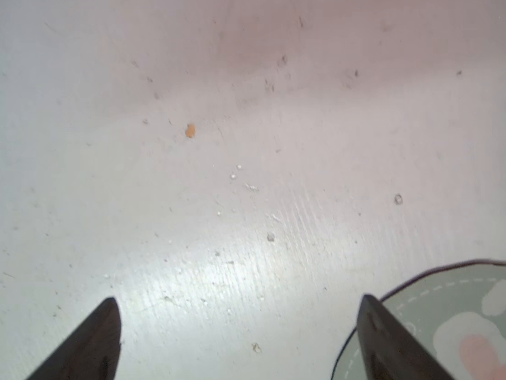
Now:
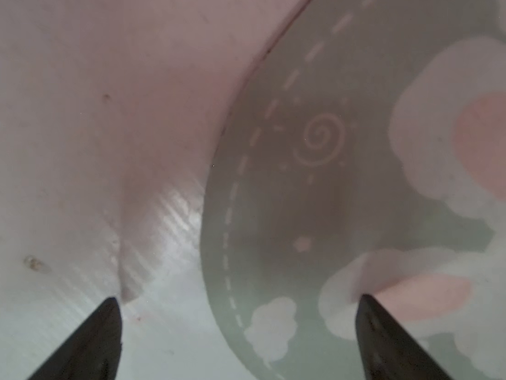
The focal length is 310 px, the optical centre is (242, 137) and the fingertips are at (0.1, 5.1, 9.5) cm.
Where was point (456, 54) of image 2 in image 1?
[464, 316]
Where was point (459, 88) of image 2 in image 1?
[464, 329]
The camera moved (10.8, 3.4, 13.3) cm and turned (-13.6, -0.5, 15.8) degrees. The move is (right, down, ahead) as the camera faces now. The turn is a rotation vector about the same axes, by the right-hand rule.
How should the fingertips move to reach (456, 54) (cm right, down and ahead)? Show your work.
In image 1: (464, 316)
Lens distortion: small, but non-square pixels can throw off triangulation
Depth: about 7.6 cm
Right of the camera = (x - centre x) * depth / focal length = (456 - 242) * 7.6 / 310 = 5.2 cm
Down from the camera = (y - centre y) * depth / focal length = (54 - 137) * 7.6 / 310 = -2.0 cm
From the fingertips = (right, down, depth) - fingertips = (5.2, -2.0, 7.6) - (0.1, 5.1, 9.5) = (5.1, -7.1, -1.9) cm
Would the fingertips close on that exact spot? no
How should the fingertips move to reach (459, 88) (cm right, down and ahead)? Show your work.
In image 1: (464, 329)
Lens distortion: small, but non-square pixels can throw off triangulation
Depth: about 7.9 cm
Right of the camera = (x - centre x) * depth / focal length = (459 - 242) * 7.9 / 310 = 5.5 cm
Down from the camera = (y - centre y) * depth / focal length = (88 - 137) * 7.9 / 310 = -1.2 cm
From the fingertips = (right, down, depth) - fingertips = (5.5, -1.2, 7.9) - (0.1, 5.1, 9.5) = (5.4, -6.3, -1.6) cm
Would the fingertips close on that exact spot? no
